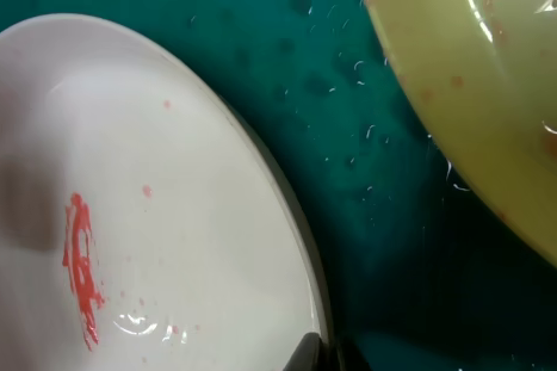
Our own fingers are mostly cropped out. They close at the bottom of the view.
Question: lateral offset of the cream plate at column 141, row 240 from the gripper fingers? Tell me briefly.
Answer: 6.8 cm left or so.

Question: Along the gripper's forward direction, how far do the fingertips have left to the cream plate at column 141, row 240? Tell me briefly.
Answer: 5.1 cm.

